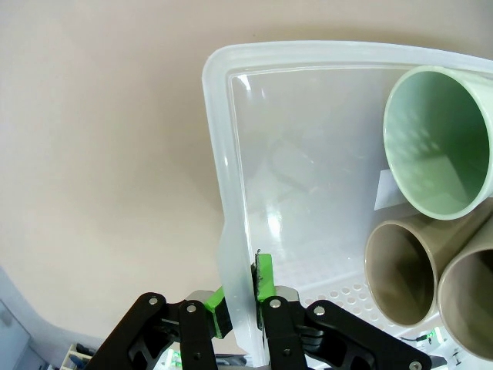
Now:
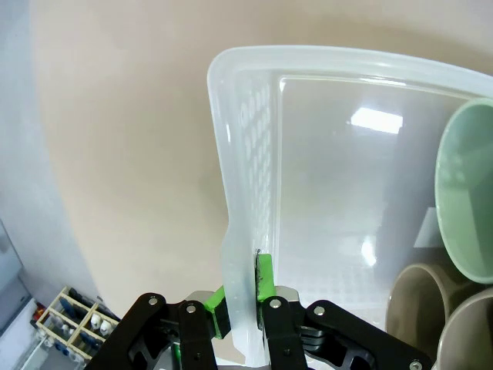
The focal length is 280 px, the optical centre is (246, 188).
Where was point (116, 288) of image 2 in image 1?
[28, 296]
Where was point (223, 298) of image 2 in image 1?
on the gripper
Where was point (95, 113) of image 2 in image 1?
out of view
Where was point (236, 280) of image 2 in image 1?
moved
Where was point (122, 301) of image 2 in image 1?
[36, 307]
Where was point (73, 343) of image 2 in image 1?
out of view
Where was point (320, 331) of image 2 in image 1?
on the gripper
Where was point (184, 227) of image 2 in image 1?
[21, 235]
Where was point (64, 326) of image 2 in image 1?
out of view
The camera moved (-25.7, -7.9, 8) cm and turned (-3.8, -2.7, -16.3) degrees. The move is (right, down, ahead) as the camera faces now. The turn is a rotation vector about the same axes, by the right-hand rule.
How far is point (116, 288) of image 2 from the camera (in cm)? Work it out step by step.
Match in image 1: (28, 296)
Lens distortion: too large to triangulate
Depth ≈ 33.6 cm
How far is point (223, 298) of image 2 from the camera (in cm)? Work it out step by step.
Match in image 1: it moves with the camera, so can't triangulate
Depth ≈ 11.6 cm
